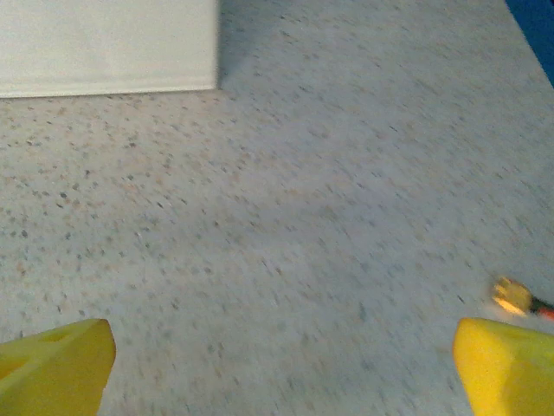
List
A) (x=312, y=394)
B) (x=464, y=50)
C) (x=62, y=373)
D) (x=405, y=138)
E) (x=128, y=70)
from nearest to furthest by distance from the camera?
(x=62, y=373), (x=312, y=394), (x=128, y=70), (x=405, y=138), (x=464, y=50)

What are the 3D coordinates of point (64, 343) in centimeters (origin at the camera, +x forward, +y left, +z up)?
(7.6, 4.9, -3.0)

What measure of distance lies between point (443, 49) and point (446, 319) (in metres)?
0.206

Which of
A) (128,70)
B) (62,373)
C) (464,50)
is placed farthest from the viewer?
(464,50)

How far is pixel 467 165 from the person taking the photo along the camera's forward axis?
222 mm

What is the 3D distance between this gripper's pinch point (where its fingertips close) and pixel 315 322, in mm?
78

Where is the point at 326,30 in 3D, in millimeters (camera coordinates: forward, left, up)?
(248, -36, 133)

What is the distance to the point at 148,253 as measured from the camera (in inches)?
6.54

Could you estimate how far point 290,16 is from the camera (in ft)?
0.810

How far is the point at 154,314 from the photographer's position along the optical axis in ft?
0.512

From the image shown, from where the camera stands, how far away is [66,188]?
0.171m

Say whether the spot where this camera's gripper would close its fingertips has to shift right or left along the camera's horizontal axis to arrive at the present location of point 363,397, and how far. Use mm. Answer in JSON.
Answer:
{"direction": "right", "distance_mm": 39}

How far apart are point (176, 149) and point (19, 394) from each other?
0.145 m

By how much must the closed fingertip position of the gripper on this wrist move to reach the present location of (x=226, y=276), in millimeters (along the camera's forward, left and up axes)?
(75, 27, 2)

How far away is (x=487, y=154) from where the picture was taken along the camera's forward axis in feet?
0.750

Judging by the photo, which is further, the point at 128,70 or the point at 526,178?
the point at 526,178

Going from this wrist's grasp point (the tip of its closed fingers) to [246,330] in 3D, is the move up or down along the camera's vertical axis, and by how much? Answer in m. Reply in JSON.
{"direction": "down", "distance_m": 0.022}

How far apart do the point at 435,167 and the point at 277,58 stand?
5.00 inches

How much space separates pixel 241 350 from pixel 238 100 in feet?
0.472

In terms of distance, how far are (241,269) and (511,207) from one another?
176 mm

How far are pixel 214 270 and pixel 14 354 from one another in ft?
0.326

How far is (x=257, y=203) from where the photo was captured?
186 mm

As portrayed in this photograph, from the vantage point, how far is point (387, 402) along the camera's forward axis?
0.158m

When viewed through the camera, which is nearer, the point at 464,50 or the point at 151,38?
the point at 151,38

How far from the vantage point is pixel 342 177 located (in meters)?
0.202

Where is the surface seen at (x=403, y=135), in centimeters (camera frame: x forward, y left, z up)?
(22.2, -8.2, 5.0)

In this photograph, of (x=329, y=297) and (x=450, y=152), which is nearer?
(x=329, y=297)
